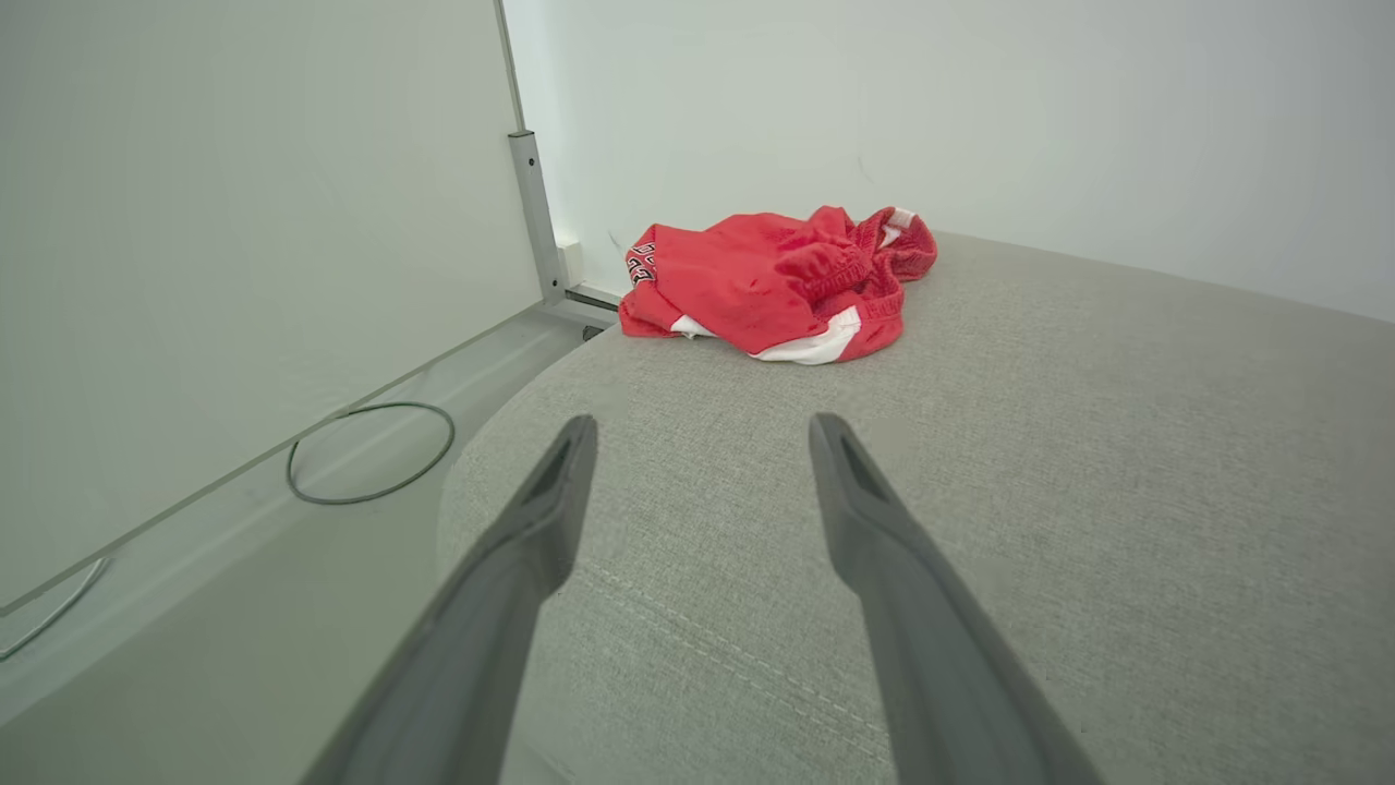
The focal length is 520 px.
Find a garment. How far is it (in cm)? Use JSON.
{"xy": [774, 282], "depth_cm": 30.7}
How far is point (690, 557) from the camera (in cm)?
22.8
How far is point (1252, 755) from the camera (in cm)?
15.0
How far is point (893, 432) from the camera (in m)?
0.270
